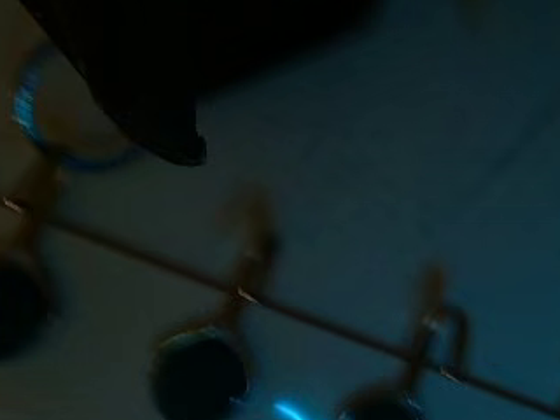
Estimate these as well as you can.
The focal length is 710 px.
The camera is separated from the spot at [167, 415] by 136 millimetres.
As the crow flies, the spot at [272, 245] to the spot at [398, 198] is 27 millimetres.
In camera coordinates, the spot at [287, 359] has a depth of 140 millimetres.
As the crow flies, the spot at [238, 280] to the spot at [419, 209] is 40 millimetres.
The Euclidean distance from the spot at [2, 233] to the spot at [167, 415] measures 45 millimetres.
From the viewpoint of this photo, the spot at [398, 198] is 143 millimetres away.
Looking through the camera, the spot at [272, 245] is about 139 millimetres away.
